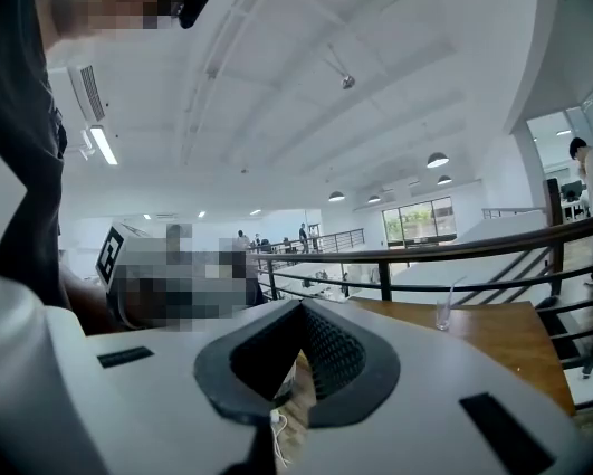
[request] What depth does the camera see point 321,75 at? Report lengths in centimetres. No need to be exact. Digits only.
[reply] 205
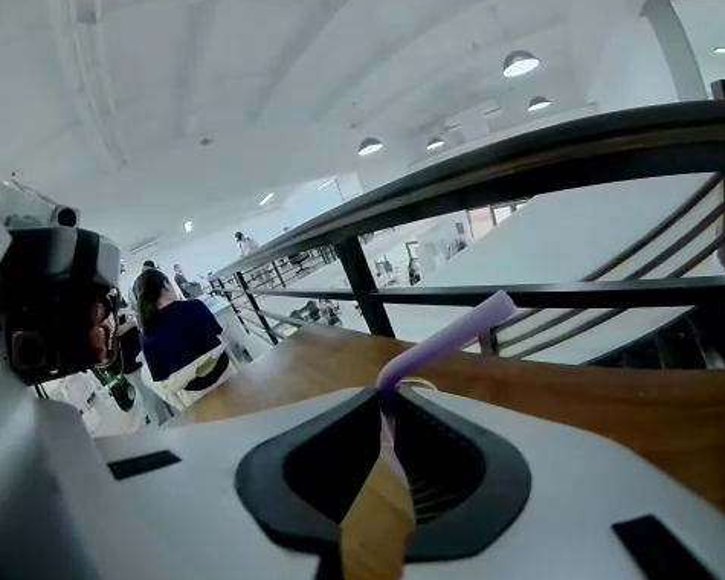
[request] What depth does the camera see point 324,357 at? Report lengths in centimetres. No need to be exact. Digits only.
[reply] 55
